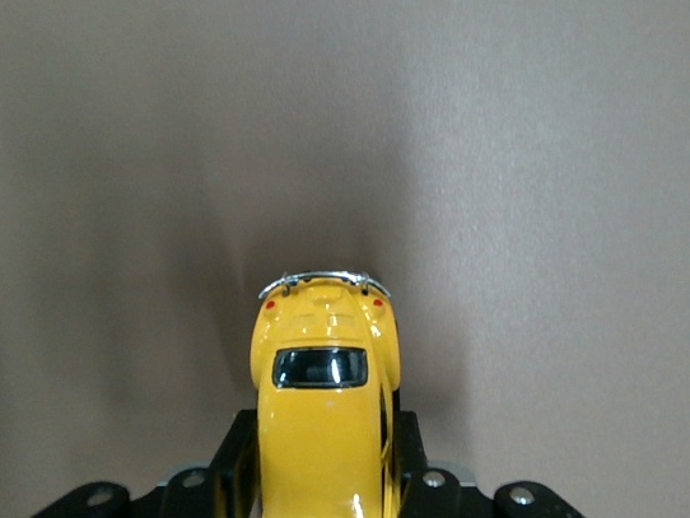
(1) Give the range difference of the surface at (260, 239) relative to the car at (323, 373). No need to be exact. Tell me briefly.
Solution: It's 0.03 meters farther away.
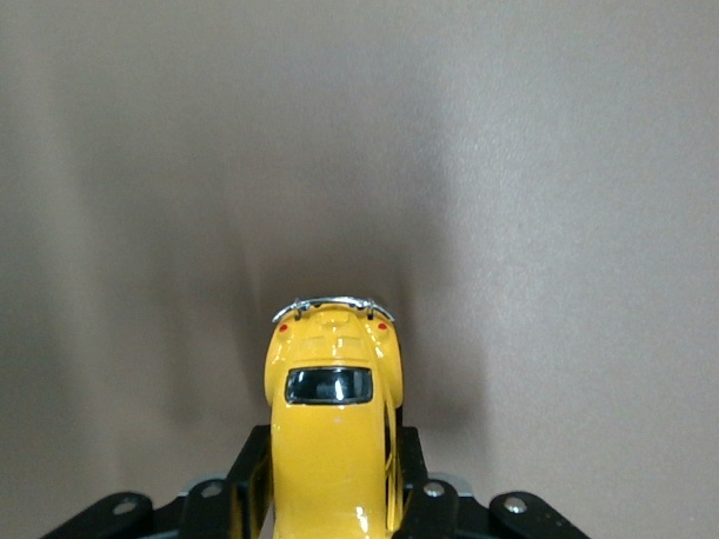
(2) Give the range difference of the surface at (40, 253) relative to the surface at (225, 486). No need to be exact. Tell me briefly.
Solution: It's 0.05 meters farther away.
